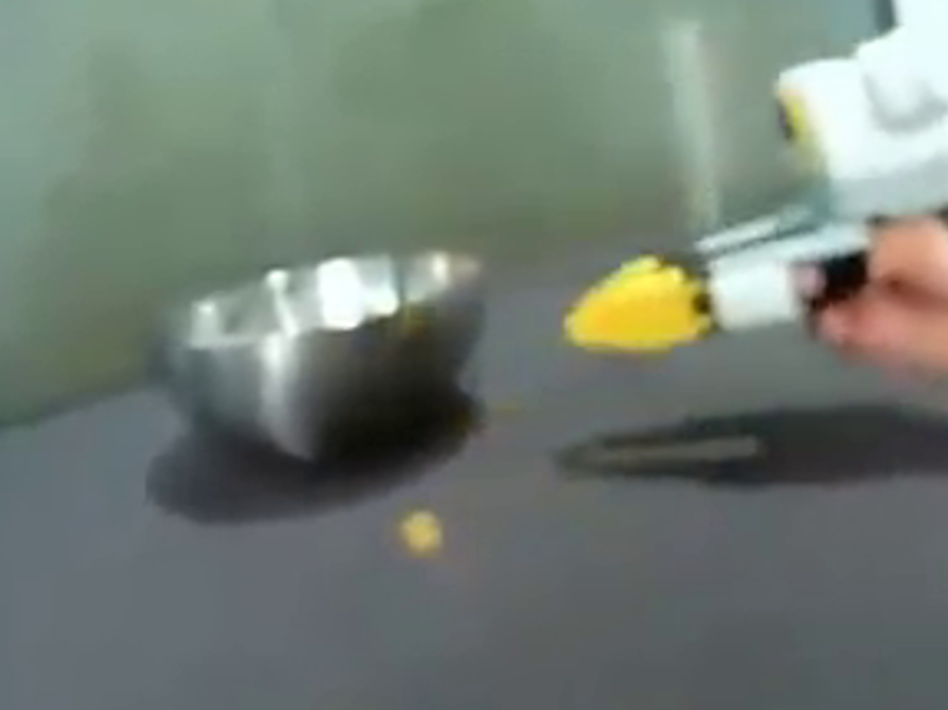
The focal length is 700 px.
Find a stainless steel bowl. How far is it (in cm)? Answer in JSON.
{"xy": [325, 358], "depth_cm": 30.7}
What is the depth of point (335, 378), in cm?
31.6
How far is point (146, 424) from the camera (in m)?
0.49
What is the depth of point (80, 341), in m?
0.62
